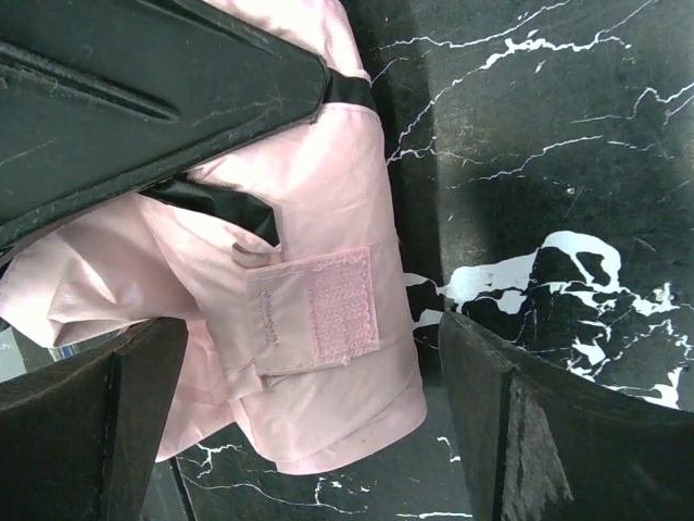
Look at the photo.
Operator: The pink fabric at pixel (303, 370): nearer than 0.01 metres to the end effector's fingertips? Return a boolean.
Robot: false
